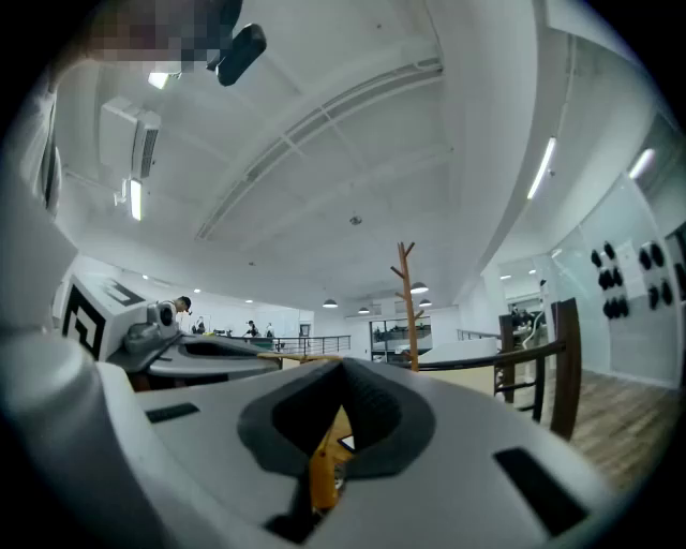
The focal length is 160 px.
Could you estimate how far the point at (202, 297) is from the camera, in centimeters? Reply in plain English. The point at (202, 297) has a depth from the camera of 455 centimeters.
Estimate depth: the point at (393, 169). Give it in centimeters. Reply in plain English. From the viewpoint of this photo, the point at (393, 169) is 230 centimeters away.
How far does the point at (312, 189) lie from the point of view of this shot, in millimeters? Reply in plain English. Seen from the camera, the point at (312, 189) lies at a depth of 2653 millimeters.
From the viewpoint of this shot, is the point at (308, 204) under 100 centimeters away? No
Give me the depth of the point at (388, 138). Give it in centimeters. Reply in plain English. The z-distance from the camera to the point at (388, 138) is 182 centimeters.
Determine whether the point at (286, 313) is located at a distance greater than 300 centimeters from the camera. Yes
